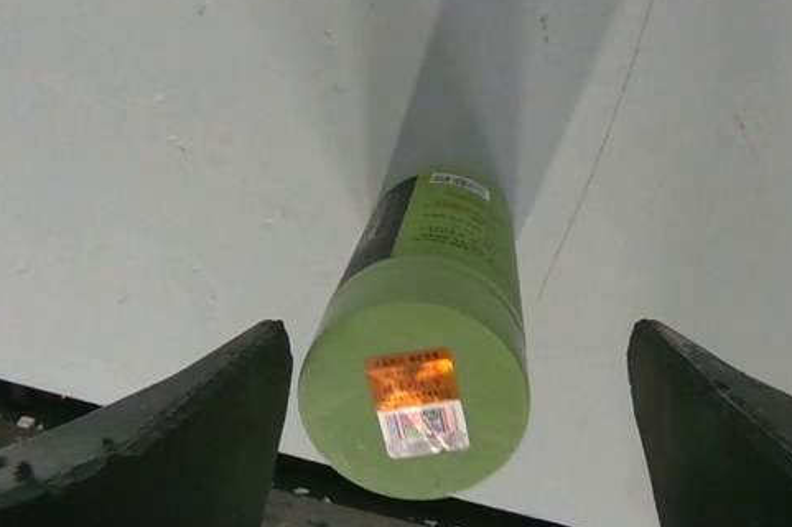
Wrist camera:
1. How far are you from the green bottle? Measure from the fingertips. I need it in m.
0.013 m away.
